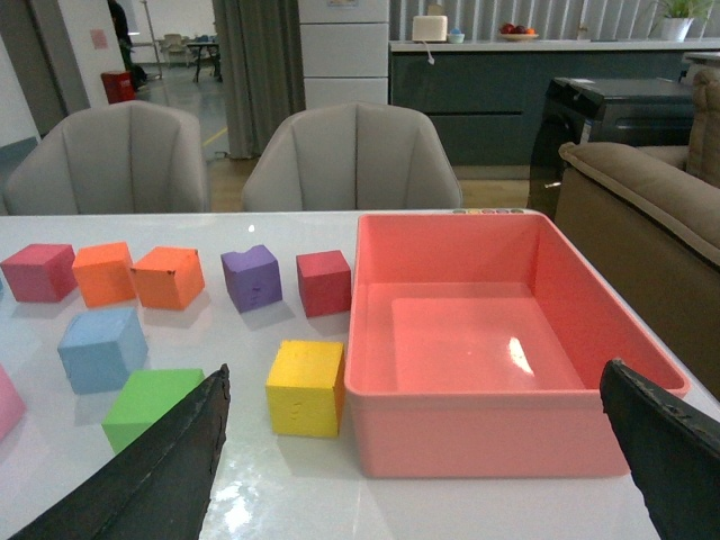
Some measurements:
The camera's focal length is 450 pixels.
Prompt: Which side of the fingers is the pink bin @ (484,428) on, and how far over? Roughly is fine. Write numbers in words.
Response: Eight centimetres right.

Prompt: how far should the hand go to the side and up or down to be in front of the yellow cube
Roughly is fine. Write numbers in words.
Response: Five centimetres left, twenty centimetres down.

